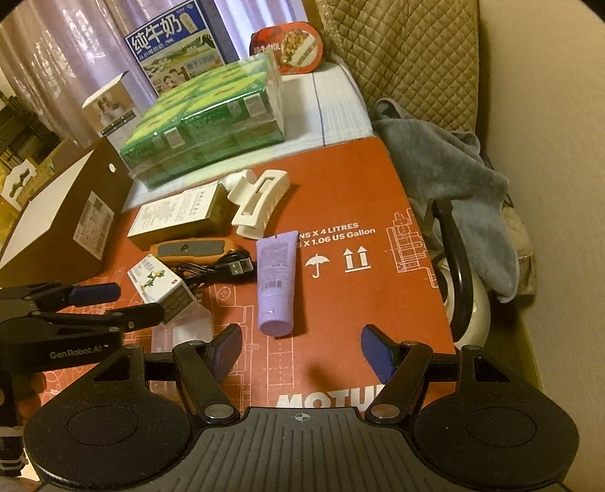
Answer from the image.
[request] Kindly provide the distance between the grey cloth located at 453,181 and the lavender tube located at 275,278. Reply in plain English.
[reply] Around 0.532 m.
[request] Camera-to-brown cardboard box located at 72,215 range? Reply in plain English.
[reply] That's 0.317 m.
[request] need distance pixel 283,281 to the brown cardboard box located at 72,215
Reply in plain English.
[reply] approx 0.348 m
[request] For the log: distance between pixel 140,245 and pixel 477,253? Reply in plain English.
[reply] 0.640 m
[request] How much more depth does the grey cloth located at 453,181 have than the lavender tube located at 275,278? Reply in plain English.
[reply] Around 0.326 m, I think.
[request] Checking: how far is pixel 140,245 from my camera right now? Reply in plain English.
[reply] About 0.348 m from the camera.
